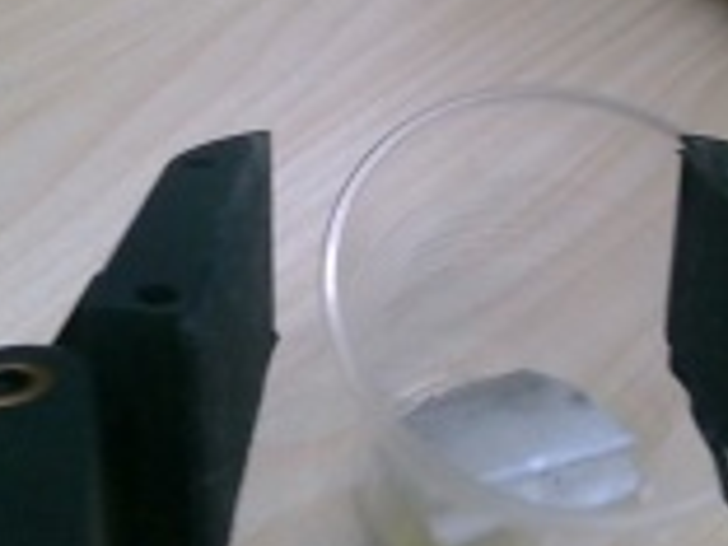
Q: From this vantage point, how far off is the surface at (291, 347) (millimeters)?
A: 240 millimetres
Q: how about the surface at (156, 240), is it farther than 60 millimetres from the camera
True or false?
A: true
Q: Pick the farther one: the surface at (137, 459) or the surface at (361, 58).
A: the surface at (361, 58)
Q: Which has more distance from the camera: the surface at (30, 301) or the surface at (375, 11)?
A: the surface at (375, 11)
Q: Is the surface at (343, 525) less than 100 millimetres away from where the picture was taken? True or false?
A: false
